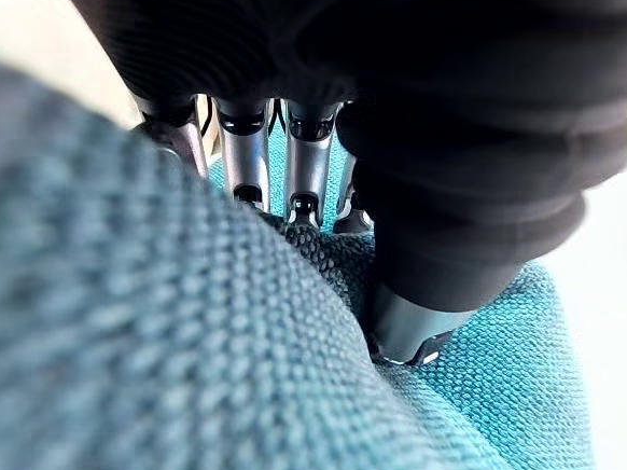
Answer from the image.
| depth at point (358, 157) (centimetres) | 7.1 |
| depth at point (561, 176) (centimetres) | 5.4 |
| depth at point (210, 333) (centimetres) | 4.9 |
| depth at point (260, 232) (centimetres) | 6.2 |
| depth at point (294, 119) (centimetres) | 11.5 |
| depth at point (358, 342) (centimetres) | 7.2 |
